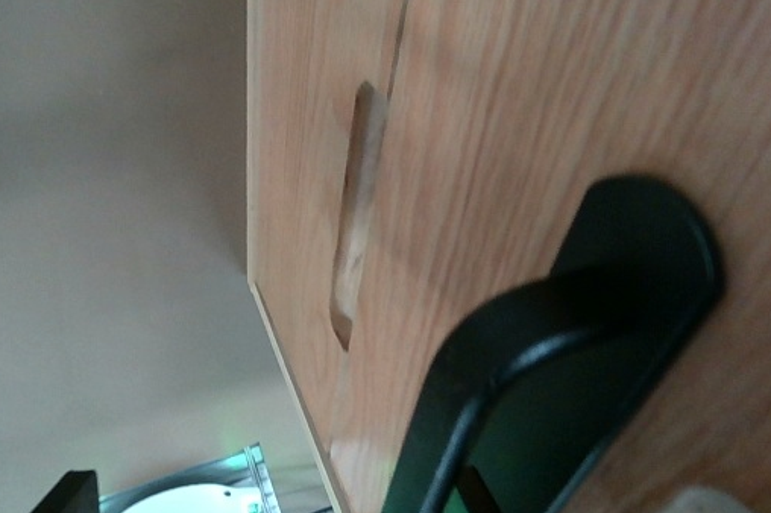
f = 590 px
Give the two-axis move, ignoring depth, that centers the gripper on the top drawer at pixel (583, 87). Answer in inches.
right 2.6 in; up 3.7 in
